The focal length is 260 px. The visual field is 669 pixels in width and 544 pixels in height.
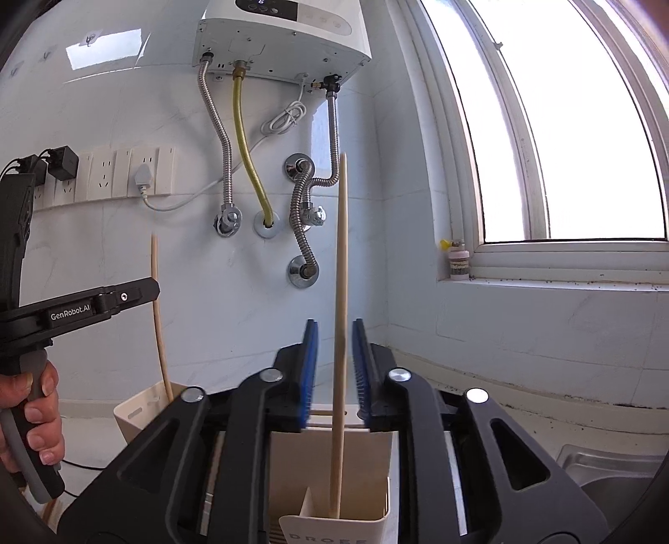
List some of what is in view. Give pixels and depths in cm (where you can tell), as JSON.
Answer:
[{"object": "water heater", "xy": [284, 37]}, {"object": "cream holder", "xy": [366, 460], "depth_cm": 13.5}]

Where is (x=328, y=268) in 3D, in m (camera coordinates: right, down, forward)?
(-0.008, 0.009, 0.533)

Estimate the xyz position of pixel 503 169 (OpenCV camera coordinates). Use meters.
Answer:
(0.358, -0.199, 0.425)

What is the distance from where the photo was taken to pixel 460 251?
0.464 metres

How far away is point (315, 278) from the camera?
0.504m

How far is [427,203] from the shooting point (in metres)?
0.493

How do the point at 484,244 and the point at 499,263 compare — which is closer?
the point at 499,263

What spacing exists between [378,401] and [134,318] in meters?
0.448

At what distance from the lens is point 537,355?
0.987 ft

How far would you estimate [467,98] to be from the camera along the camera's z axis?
1.491 feet

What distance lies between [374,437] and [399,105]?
635 millimetres

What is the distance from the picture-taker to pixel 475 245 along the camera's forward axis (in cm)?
47.8

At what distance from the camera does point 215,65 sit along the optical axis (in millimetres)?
352

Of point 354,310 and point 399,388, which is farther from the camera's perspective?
point 354,310

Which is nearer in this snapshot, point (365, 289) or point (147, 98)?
point (147, 98)

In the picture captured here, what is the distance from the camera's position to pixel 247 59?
1.174ft

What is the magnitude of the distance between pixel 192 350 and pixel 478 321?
52.0 cm

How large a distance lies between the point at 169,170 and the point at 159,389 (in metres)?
0.350
